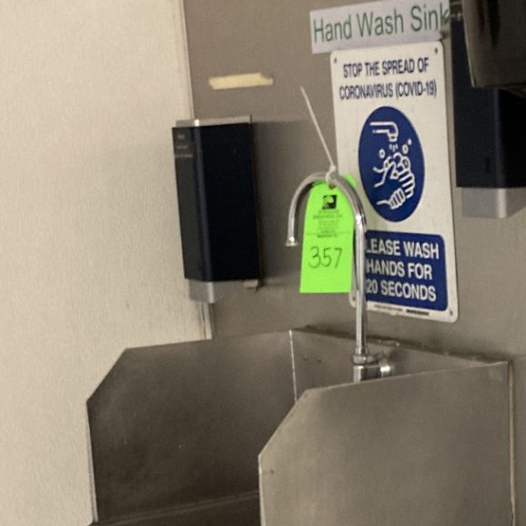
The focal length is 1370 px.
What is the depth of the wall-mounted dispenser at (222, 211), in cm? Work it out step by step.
Opposite edges: (200, 122), (215, 301)
True span ≈ 24.0 cm
Span in pixels = √((215 - 200)² + (301 - 122)²) = 180 px
Distance = focal length · true span / span in pixels = 1370 · 24.0 / 180 = 182.7 cm
